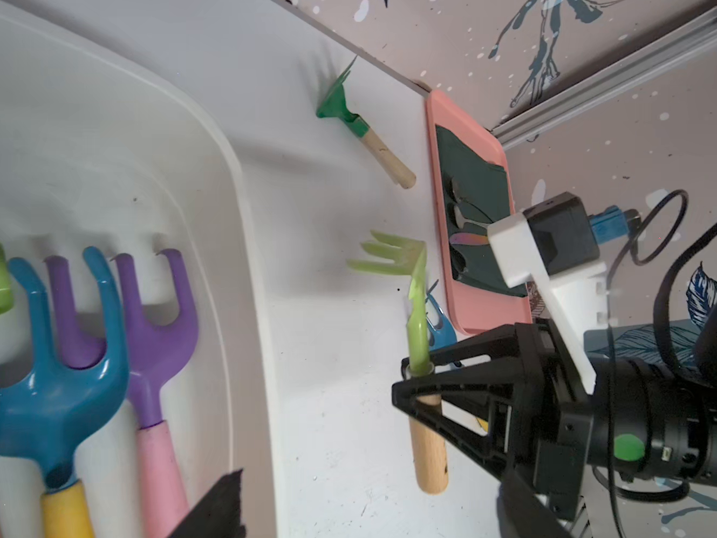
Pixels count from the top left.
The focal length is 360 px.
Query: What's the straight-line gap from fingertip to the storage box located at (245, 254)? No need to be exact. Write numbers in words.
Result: One hundred sixty millimetres
